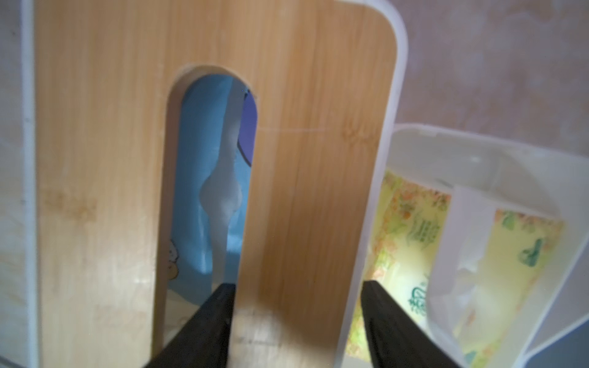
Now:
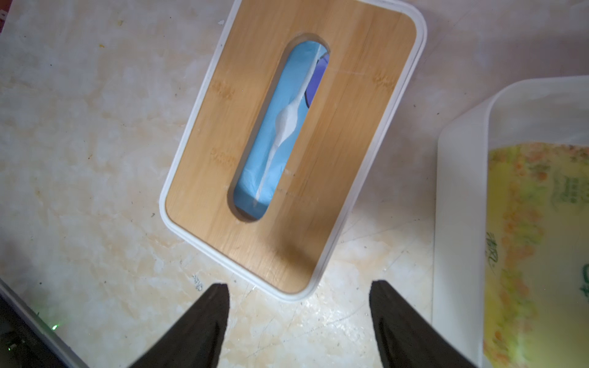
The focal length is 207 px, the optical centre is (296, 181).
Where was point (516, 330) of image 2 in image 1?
hidden
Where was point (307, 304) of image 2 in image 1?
hidden
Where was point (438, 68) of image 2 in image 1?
hidden
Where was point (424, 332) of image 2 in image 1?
on the gripper
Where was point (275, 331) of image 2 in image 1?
hidden
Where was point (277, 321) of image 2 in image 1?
hidden
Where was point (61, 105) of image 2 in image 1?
out of view
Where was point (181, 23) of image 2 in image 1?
out of view
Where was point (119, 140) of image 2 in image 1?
out of view
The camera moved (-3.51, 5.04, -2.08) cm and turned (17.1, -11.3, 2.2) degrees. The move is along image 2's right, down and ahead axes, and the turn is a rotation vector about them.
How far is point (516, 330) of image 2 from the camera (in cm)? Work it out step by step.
In image 1: hidden, so can't triangulate
Estimated depth: about 11.0 cm
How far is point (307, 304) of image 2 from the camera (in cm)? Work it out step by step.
In image 1: hidden, so can't triangulate
Estimated depth: about 18.5 cm
